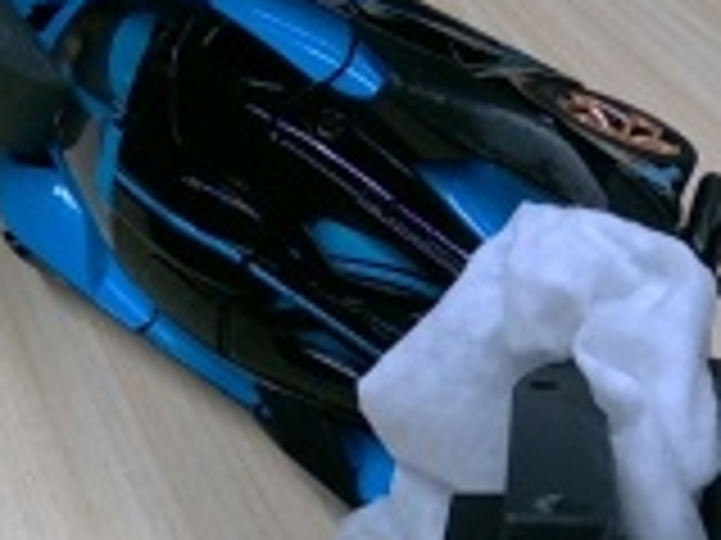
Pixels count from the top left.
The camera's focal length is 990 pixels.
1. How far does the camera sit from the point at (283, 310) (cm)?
16.1
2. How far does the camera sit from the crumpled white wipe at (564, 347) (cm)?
9.2
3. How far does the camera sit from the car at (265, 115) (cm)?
16.5
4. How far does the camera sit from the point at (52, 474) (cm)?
16.4
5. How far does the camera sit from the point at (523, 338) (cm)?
9.3
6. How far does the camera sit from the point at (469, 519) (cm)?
7.9
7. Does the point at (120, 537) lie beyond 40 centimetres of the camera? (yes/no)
no
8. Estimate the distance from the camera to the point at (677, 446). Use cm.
8.3
